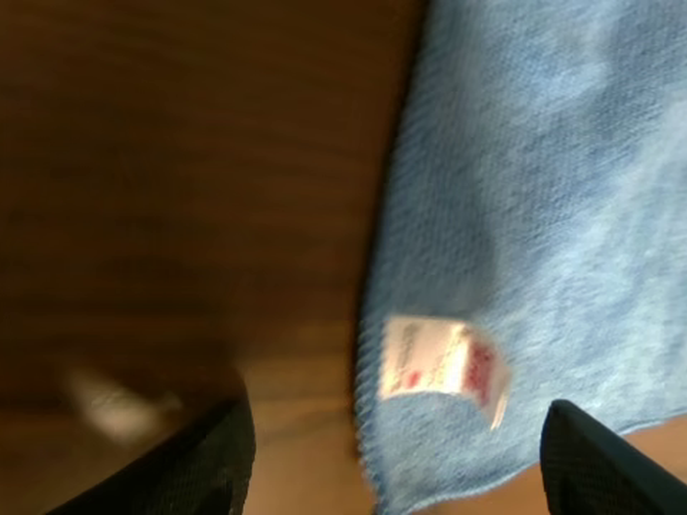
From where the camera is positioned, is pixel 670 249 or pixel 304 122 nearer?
pixel 304 122

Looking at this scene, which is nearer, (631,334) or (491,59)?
(491,59)

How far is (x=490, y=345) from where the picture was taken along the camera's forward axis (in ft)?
0.40

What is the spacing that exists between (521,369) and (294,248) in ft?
0.26

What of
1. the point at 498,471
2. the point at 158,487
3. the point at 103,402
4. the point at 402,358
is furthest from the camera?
the point at 498,471

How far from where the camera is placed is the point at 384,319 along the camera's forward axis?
106 mm

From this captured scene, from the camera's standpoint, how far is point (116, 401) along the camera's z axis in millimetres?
89

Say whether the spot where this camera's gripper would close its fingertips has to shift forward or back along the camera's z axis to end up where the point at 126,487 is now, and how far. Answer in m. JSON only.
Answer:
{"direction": "back", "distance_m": 0.032}

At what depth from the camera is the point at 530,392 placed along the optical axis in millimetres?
134

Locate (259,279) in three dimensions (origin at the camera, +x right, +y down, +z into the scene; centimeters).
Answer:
(-1.6, 0.4, 9.5)

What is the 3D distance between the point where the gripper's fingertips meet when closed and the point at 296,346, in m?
0.03

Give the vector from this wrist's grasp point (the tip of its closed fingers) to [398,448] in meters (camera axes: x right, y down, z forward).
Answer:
(0.005, 0.015, 0.022)

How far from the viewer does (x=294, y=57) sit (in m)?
0.09

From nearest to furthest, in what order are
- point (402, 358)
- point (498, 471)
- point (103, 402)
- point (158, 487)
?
point (158, 487)
point (103, 402)
point (402, 358)
point (498, 471)

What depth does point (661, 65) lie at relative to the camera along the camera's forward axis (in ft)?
0.40

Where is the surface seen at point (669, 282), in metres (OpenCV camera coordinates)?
(0.114, 0.009, 0.152)

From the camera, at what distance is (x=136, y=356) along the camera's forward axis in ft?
0.29

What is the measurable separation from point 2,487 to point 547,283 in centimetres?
12.4

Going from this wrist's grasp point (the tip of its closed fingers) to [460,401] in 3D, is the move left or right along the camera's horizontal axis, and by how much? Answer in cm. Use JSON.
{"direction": "right", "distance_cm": 2.2}

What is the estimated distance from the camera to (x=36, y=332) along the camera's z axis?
0.263 feet

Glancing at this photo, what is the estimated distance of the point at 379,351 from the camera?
0.11 meters

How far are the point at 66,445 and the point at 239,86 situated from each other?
0.07 meters

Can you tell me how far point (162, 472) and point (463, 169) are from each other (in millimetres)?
84

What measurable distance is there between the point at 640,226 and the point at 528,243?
0.163 feet

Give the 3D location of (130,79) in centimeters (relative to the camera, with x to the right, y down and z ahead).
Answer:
(-3.3, -2.8, 7.7)

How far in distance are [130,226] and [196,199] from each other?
0.01 meters

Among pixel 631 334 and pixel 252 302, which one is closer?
pixel 252 302
